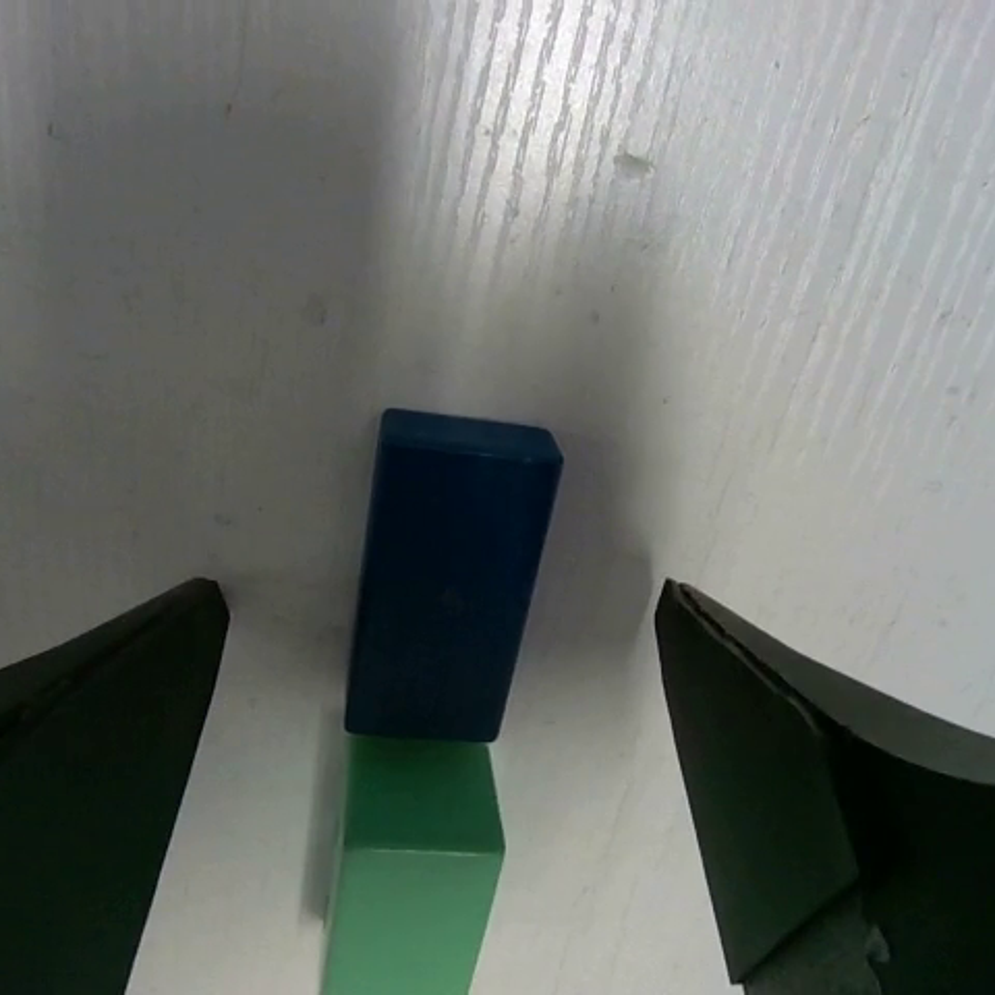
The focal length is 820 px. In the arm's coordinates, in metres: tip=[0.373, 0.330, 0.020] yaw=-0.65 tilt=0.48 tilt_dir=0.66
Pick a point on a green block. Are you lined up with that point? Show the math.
Green block: at (423, 838)
Spot straight below the gripper: (438, 600)
Gap right in the picture ≈ -0.005 m
Gap up in the picture ≈ -0.038 m
Picture right, in the arm's axes = (cos(yaw), sin(yaw)) = (cos(-0.65), sin(-0.65)) = (0.796, -0.605)
Picture up, in the arm's axes = (-sin(yaw), cos(yaw)) = (0.605, 0.796)
Move = gap right × picture right + gap up × picture up = -0.005 × (0.796, -0.605) + (-0.038) × (0.605, 0.796) = (-0.027, -0.027) m
Target = tip + move = (0.373, 0.330) + (-0.027, -0.027) = (0.346, 0.303) m
Length of the move = √((-0.027)² + (-0.027)²) = 0.038 m
Lined up (within 0.02 m)? 0.038 ≥ 0.02, so no
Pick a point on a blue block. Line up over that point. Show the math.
Blue block: at (461, 486)
Spot straight below the gripper: (438, 600)
Gap right in the picture ≈ 0.003 m
Gap up in the picture ≈ 0.025 m
Picture right, in the arm's axes = (cos(yaw), sin(yaw)) = (cos(-0.65), sin(-0.65)) = (0.796, -0.605)
Picture up, in the arm's axes = (-sin(yaw), cos(yaw)) = (0.605, 0.796)
Move = gap right × picture right + gap up × picture up = 0.003 × (0.796, -0.605) + 0.025 × (0.605, 0.796) = (0.018, 0.018) m
Target = tip + move = (0.373, 0.330) + (0.018, 0.018) = (0.391, 0.348) m
Length of the move = √(0.018² + 0.018²) = 0.025 m
Lined up already (within 0.02 m)? 0.025 ≥ 0.02, so no
